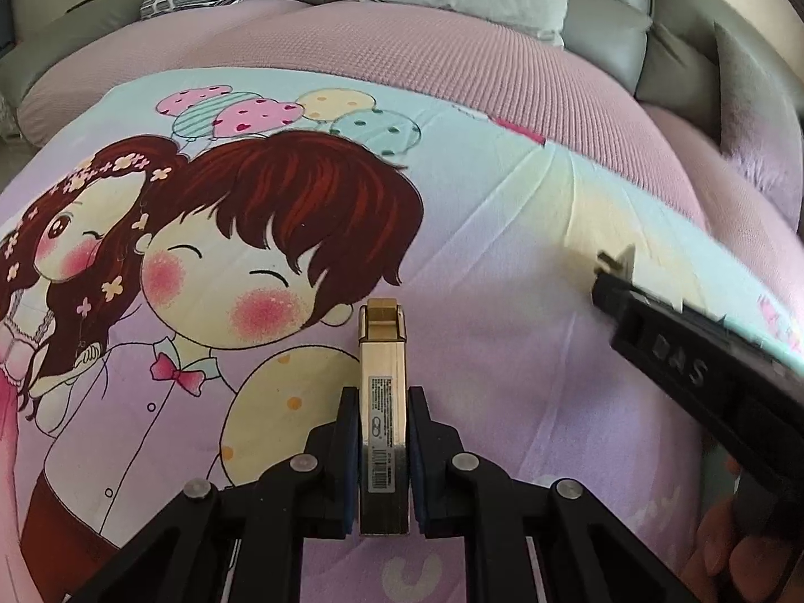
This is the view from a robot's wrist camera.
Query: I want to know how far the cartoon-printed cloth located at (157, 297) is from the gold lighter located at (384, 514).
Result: Roughly 129 mm.
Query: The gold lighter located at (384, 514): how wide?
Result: Best guess: 14 mm.
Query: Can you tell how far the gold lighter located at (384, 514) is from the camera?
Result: Depth: 90 mm.
